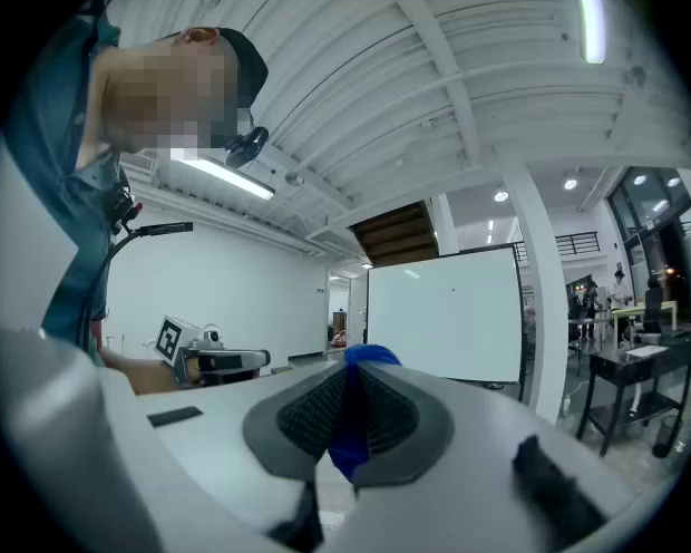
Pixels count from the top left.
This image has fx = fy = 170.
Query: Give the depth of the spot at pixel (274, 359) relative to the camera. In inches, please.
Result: approx. 108 inches
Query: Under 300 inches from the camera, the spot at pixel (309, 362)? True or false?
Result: true
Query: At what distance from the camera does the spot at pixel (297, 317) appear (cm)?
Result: approx. 321 centimetres
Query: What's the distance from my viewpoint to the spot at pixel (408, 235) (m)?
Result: approx. 2.51 metres
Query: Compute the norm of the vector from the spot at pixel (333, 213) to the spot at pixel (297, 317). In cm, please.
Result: approx. 206 centimetres
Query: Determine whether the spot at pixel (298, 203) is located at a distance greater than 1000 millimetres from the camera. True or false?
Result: true
